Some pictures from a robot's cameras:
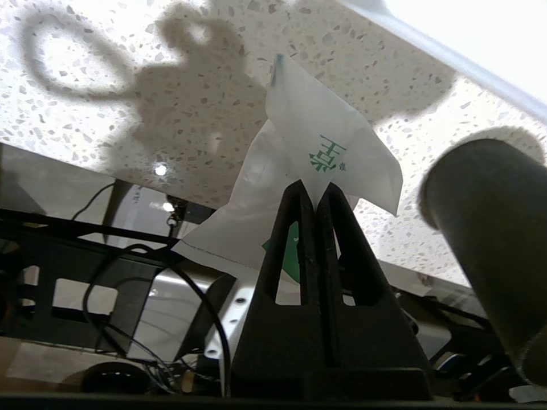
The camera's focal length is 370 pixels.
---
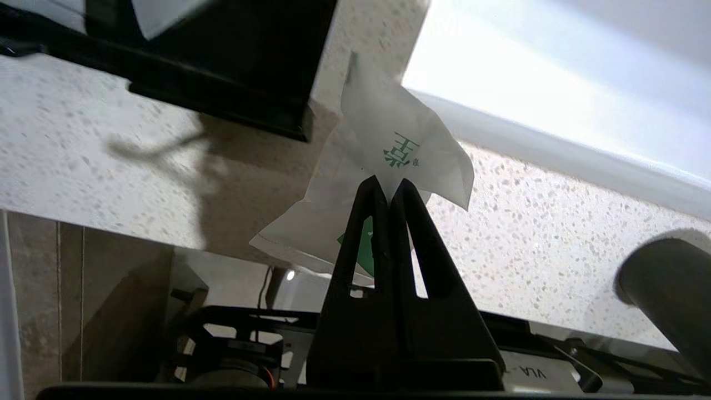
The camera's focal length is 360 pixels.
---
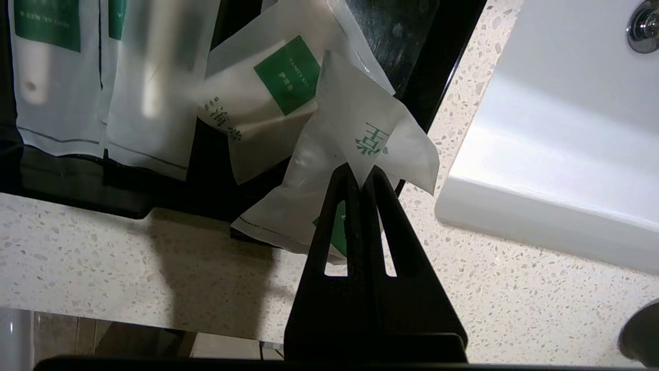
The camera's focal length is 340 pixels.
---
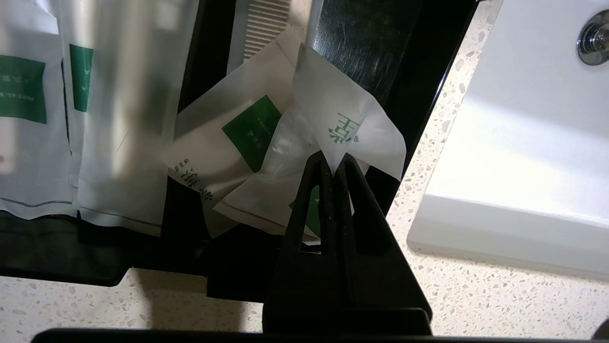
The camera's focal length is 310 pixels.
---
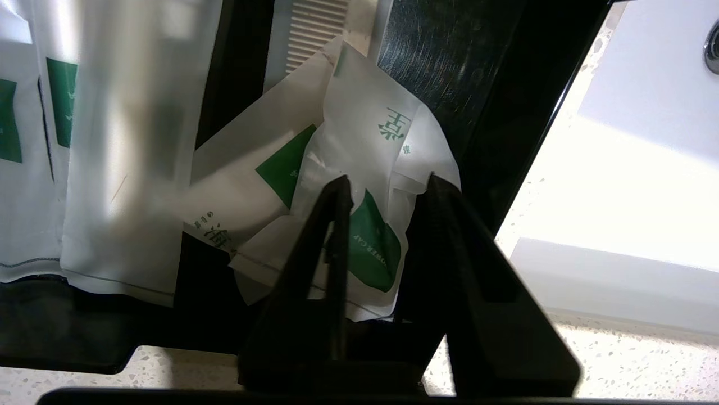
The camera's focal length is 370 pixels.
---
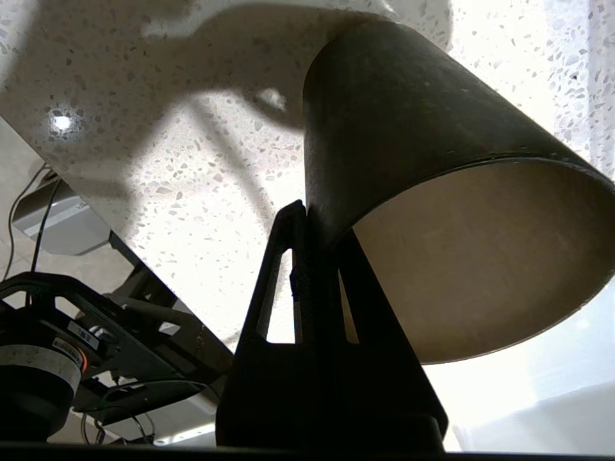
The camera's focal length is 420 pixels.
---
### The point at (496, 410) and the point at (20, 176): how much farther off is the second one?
The point at (20, 176) is 45.6 centimetres farther back.

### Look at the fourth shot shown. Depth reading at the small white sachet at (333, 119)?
Around 12.3 centimetres.

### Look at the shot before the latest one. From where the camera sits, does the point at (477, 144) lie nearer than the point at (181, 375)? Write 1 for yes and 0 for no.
1

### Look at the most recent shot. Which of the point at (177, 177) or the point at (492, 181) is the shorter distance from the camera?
The point at (492, 181), it seems.

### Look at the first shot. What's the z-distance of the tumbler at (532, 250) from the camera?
Estimated at 15.1 centimetres.

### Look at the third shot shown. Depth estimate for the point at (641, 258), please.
30.0 centimetres or so.

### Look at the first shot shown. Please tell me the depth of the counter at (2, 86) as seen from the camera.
It's about 17.7 centimetres away.

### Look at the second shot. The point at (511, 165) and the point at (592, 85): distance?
~20.6 centimetres

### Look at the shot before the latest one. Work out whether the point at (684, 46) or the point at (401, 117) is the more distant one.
That's the point at (684, 46).

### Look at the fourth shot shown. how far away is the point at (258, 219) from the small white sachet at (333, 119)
Looks like 6.9 centimetres.

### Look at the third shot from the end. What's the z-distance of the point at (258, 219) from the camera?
The camera is 16.2 centimetres from the point at (258, 219).

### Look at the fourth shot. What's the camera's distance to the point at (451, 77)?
That's 18.2 centimetres.

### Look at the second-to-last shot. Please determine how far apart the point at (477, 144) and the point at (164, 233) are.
Roughly 13.2 centimetres in a straight line.

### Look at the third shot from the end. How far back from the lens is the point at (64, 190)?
16.3 centimetres.

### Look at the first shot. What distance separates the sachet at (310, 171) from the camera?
The sachet at (310, 171) sits about 12.1 centimetres away.

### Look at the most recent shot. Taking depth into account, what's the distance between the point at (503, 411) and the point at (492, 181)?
About 65.3 centimetres.

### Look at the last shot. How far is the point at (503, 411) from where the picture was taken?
68.2 centimetres or so.

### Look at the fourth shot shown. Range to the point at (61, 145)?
I'd estimate 15.1 centimetres.

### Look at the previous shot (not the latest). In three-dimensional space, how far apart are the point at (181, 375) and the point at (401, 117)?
Around 17.6 centimetres.

